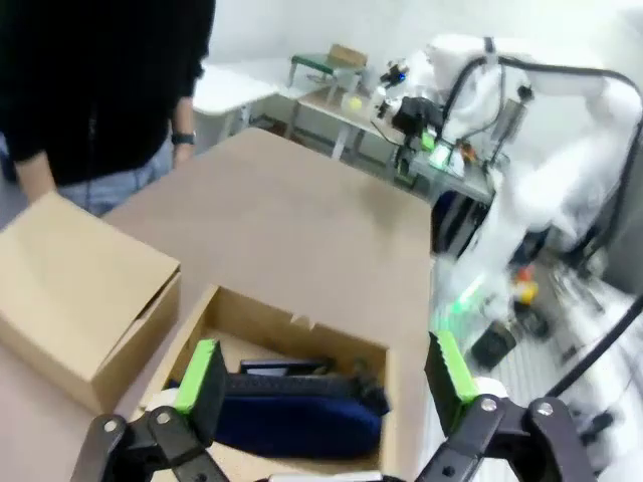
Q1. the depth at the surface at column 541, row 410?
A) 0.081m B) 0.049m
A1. A) 0.081m

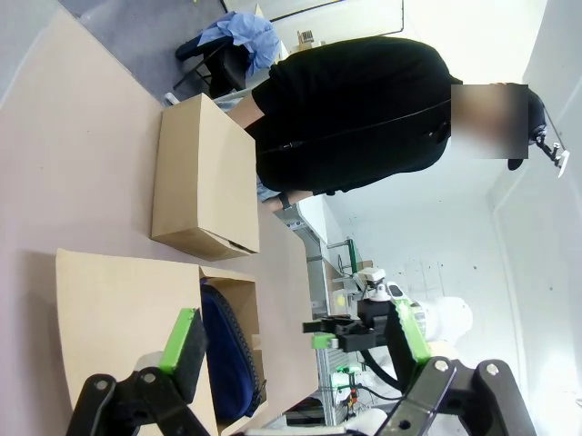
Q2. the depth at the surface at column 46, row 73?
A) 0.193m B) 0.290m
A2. B) 0.290m

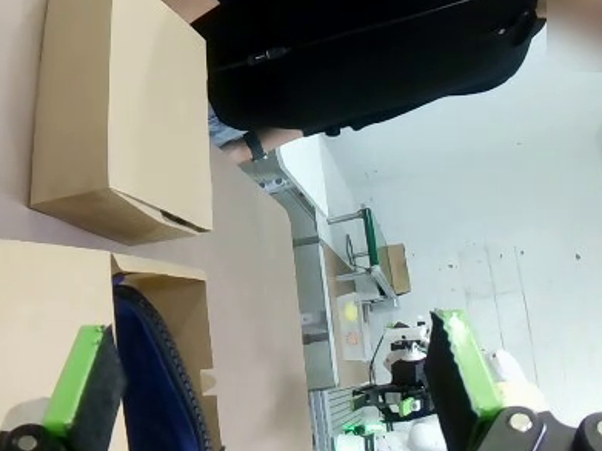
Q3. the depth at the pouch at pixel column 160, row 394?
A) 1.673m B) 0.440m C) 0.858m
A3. B) 0.440m

